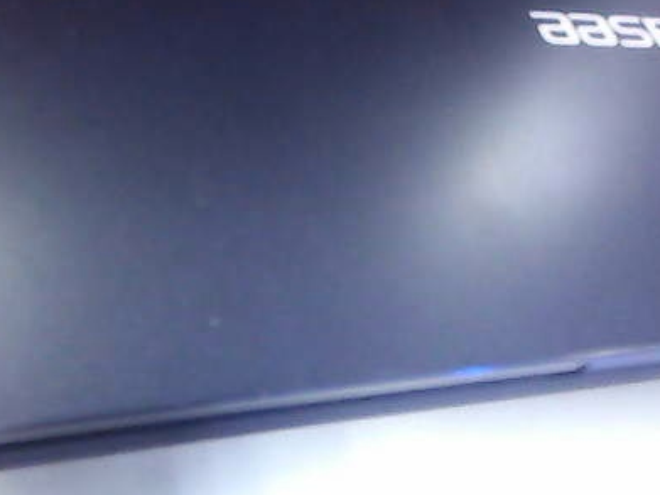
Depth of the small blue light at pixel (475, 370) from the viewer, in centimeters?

11.0

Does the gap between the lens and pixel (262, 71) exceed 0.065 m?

Yes

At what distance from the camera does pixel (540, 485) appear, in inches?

5.0

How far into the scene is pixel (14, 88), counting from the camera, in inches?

4.5

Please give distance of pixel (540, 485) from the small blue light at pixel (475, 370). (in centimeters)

3.0

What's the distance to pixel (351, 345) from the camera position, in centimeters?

10.6

